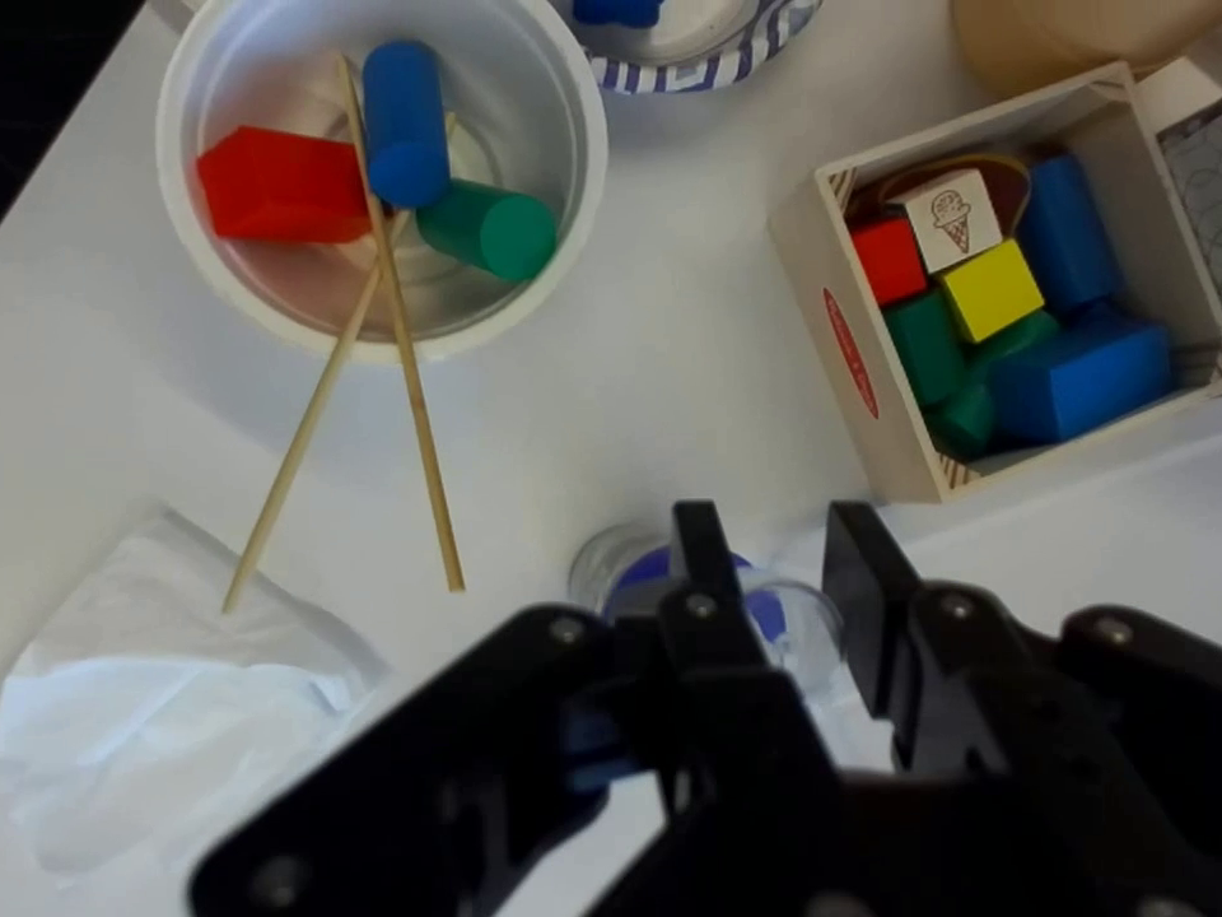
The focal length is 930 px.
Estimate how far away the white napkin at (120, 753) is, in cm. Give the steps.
Actual span ≈ 13.1 cm
Opposite edges: (31, 846), (280, 590)
Span in pixels = √((280 - 31)² + (846 - 590)²) = 357 px
Depth = focal length × actual span / span in pixels = 930 × 13.1 / 357 = 34.1 cm
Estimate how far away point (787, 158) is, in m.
0.403
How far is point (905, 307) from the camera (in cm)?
36.3
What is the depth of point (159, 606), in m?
0.345
